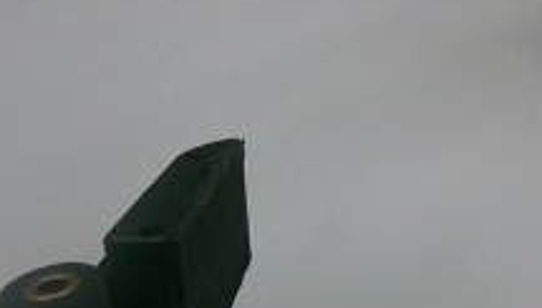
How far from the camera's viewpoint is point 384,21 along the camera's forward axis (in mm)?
315

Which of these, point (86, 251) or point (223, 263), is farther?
point (86, 251)

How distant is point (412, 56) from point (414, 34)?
2.2 cm

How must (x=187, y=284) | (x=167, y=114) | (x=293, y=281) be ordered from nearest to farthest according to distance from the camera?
1. (x=187, y=284)
2. (x=293, y=281)
3. (x=167, y=114)

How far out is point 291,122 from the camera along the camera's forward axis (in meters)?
0.257

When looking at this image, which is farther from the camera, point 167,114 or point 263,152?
point 167,114

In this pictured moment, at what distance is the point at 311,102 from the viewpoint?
0.267 meters

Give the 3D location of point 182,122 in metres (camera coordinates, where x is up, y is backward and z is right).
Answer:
(0.014, -0.261, -0.038)

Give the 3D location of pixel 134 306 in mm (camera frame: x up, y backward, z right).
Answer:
(-21, -78, -18)

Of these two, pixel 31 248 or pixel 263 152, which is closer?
pixel 31 248

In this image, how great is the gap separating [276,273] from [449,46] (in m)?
0.171

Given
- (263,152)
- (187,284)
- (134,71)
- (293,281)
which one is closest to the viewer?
(187,284)

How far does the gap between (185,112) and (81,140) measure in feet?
0.148

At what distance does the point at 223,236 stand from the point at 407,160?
0.515 feet

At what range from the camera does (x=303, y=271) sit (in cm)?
19.8

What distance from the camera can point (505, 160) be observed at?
9.14 inches

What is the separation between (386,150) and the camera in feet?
0.789

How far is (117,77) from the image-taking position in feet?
0.943

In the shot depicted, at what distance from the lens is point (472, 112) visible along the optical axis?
256mm

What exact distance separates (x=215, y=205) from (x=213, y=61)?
209 millimetres

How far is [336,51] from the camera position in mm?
295

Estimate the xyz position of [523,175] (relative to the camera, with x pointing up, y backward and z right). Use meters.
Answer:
(-0.009, -0.225, 0.110)

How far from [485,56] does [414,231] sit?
0.130 meters
